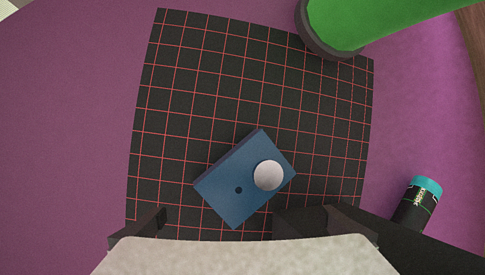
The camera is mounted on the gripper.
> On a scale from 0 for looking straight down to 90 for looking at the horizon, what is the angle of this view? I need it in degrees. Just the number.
12
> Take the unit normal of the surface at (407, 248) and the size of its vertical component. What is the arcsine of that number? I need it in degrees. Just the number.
0
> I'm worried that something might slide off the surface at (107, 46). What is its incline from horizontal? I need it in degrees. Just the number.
0
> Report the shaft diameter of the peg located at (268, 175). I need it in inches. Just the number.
1
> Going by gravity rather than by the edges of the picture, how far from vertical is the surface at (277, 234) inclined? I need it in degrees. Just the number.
0
